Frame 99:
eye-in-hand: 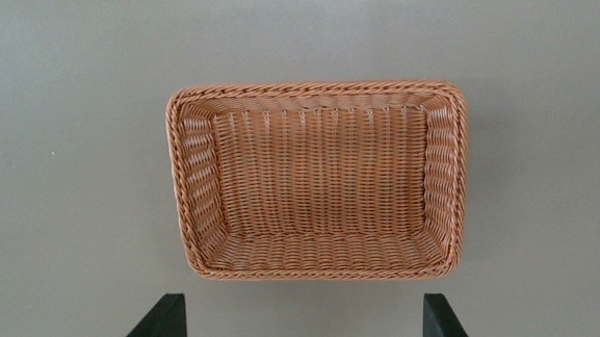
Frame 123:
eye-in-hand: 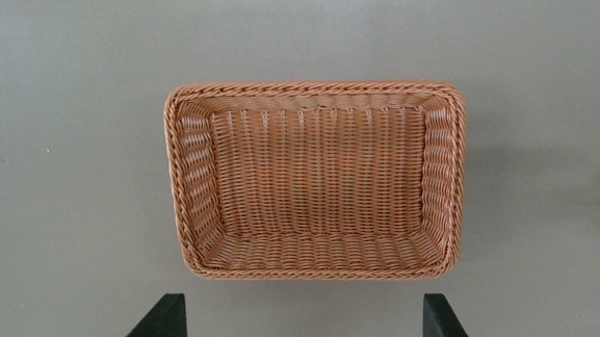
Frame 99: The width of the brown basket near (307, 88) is 0.240 meters.
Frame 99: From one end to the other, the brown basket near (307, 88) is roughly 0.343 meters.
